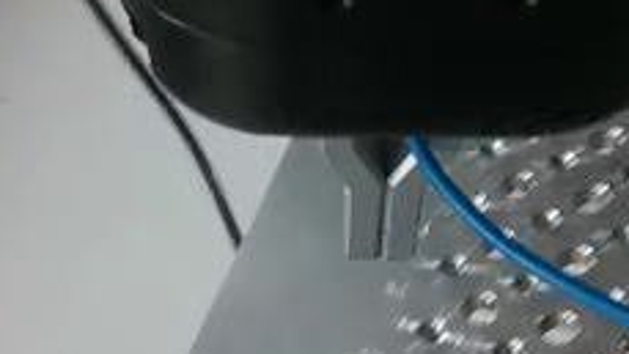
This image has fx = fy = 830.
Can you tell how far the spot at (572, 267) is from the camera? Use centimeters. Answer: roughly 21.7 centimeters
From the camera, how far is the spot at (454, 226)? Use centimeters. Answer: roughly 23.3 centimeters
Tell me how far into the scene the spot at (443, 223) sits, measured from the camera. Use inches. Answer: roughly 9.2 inches
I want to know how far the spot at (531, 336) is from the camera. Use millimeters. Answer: roughly 209 millimeters
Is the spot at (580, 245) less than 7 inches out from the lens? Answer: no
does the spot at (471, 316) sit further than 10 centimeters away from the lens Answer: yes
